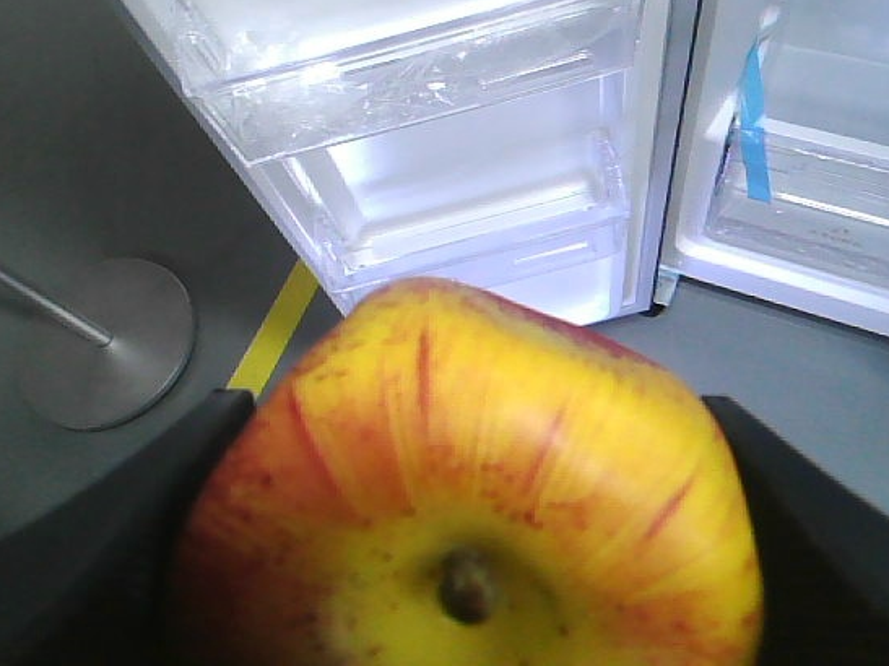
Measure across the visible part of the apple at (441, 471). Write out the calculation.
Actual span ≈ 6.3 cm
Edges: (213, 471), (737, 471)
Span in the image = 737 - 213 = 524 px
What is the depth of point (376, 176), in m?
0.672
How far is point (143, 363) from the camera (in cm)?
117.9
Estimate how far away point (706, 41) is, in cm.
65.8
